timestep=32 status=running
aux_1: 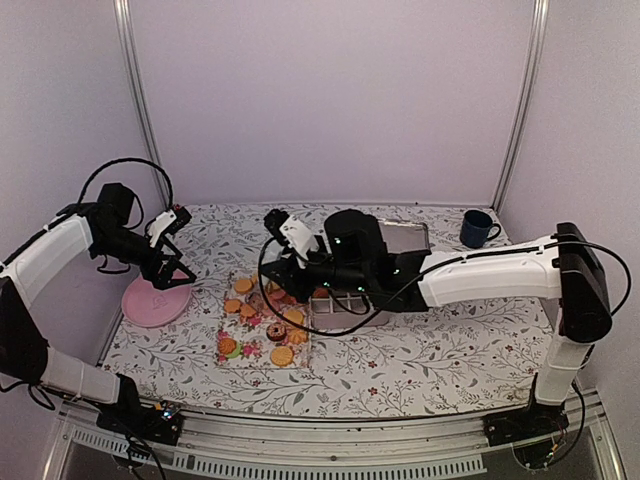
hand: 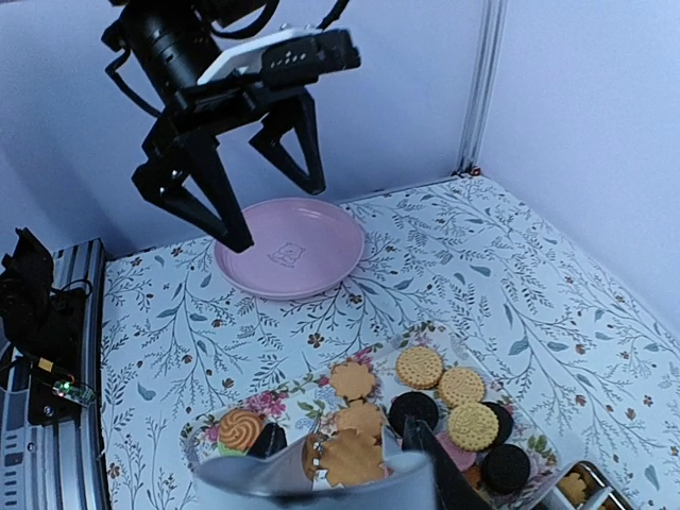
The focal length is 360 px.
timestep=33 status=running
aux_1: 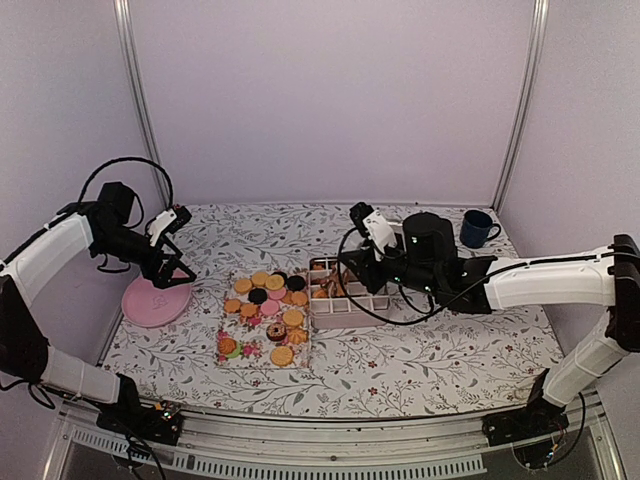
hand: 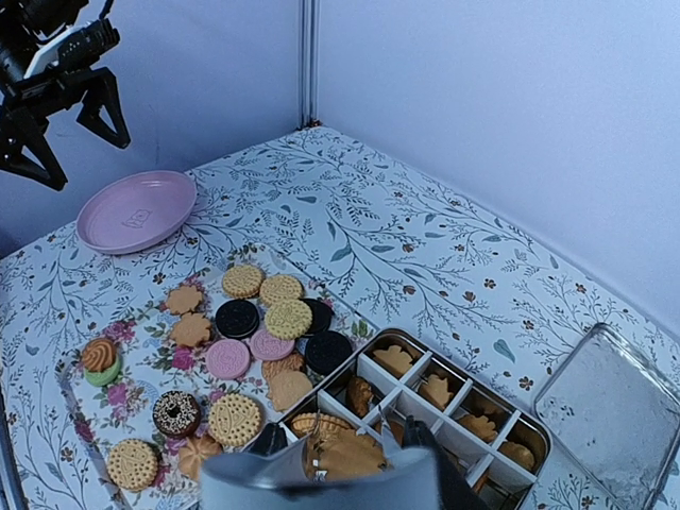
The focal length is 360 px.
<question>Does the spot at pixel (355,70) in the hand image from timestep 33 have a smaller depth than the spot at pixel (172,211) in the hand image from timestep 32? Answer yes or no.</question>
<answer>no</answer>
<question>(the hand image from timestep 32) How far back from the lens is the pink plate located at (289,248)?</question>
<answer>approximately 49 cm</answer>
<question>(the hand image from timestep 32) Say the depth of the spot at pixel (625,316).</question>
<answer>approximately 40 cm</answer>
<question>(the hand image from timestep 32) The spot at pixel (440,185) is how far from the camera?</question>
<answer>approximately 65 cm</answer>
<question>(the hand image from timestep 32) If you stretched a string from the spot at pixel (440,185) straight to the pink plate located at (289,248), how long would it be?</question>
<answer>approximately 32 cm</answer>
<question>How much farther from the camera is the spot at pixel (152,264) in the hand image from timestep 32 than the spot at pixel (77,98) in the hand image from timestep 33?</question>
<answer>19 cm</answer>
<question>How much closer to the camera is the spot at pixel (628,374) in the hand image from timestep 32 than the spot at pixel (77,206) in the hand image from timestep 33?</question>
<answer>21 cm</answer>
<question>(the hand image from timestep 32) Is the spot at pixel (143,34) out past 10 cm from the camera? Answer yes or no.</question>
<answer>yes</answer>
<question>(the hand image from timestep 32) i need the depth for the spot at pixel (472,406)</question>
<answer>approximately 30 cm</answer>
